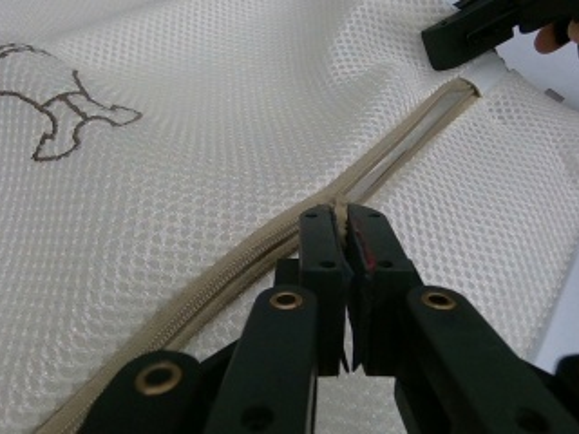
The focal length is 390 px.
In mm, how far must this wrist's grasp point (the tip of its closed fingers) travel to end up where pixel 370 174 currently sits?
62

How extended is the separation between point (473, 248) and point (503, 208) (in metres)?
0.03

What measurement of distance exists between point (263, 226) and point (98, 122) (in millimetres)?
105

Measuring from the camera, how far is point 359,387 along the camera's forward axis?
0.11m

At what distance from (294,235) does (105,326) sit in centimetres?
6.1

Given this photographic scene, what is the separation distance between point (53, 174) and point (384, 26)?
0.19 m

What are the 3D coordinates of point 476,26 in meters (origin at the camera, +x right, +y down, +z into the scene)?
(0.099, -0.101, 0.204)

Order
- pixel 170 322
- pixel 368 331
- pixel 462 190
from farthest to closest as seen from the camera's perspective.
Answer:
pixel 462 190 → pixel 170 322 → pixel 368 331

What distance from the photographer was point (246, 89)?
22.3 cm

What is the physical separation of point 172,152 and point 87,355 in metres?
0.10

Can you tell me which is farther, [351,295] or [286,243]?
[286,243]

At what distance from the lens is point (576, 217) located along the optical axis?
0.606 feet

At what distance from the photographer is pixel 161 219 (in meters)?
0.14

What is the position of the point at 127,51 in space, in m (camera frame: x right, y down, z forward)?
(-0.091, -0.094, 0.224)

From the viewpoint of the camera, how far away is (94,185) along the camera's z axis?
15.6 centimetres

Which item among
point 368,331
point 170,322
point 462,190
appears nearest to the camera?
point 368,331

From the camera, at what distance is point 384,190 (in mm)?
163

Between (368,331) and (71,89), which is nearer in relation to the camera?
(368,331)

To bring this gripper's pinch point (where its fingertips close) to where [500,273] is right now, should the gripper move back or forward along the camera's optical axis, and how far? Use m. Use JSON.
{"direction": "forward", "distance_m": 0.047}

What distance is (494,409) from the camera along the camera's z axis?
4.7 centimetres

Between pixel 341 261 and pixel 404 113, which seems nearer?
pixel 341 261

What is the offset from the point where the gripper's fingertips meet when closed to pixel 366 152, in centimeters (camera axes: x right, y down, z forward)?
(2.1, -3.6, 5.8)

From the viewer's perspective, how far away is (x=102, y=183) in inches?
6.17

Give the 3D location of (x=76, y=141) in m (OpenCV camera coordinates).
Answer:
(-0.092, -0.033, 0.172)

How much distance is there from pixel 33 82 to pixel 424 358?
0.21m

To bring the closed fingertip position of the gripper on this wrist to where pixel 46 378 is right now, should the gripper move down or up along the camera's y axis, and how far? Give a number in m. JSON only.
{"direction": "down", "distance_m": 0.032}

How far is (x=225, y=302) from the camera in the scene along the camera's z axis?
0.12 m
